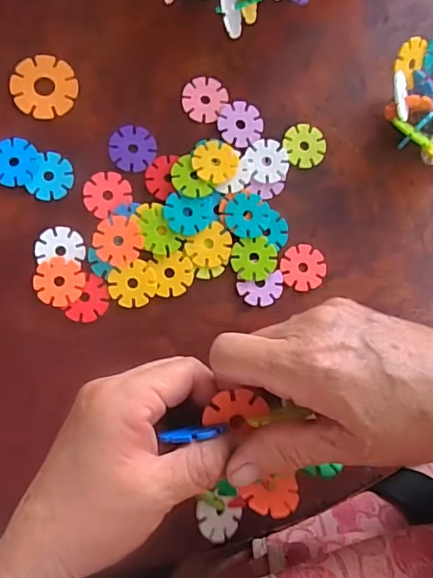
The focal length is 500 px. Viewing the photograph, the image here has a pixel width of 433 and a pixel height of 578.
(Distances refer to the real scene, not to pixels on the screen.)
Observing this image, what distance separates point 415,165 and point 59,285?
267mm

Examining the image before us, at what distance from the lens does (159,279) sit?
13.17 inches

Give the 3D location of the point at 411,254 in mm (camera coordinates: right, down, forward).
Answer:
(140, -24, 362)

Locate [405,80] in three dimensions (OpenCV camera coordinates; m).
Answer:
(0.129, -0.141, 0.349)

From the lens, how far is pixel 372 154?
1.213ft

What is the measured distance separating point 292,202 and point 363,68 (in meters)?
0.119

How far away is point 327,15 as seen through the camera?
382 millimetres

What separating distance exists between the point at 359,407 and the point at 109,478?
105 millimetres

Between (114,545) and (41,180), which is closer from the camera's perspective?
(114,545)

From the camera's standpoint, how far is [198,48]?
1.186 feet

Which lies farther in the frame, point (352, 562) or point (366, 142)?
point (366, 142)

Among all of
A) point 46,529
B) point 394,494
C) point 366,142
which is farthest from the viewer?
point 366,142

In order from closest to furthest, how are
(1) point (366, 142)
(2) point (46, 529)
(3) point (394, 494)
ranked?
1. (2) point (46, 529)
2. (3) point (394, 494)
3. (1) point (366, 142)

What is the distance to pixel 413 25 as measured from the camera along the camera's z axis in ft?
1.287

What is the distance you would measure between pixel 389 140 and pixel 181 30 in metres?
0.167

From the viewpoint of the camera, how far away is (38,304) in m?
0.324

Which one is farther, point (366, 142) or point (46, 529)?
point (366, 142)

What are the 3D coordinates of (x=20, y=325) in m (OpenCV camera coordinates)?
(-0.128, 0.024, 0.323)

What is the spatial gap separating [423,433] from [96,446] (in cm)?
13.1

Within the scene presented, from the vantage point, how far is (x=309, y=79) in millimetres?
374

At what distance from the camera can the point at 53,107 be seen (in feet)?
1.125

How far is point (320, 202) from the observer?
361 mm

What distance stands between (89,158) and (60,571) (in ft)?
0.821
